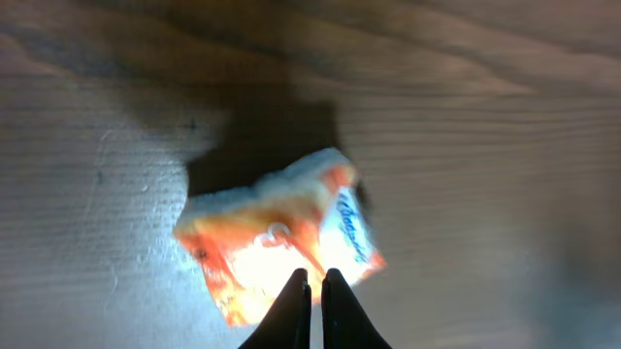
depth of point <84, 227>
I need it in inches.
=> Around 4.7 inches.
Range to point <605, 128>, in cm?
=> Somewhere near 17.9 centimetres.
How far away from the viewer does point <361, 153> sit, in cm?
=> Its depth is about 14.1 centimetres.
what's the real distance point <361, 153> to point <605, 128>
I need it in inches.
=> My estimate is 6.0 inches.
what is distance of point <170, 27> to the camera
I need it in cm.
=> It's 10.4 centimetres away.
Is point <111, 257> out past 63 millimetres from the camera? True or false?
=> True.
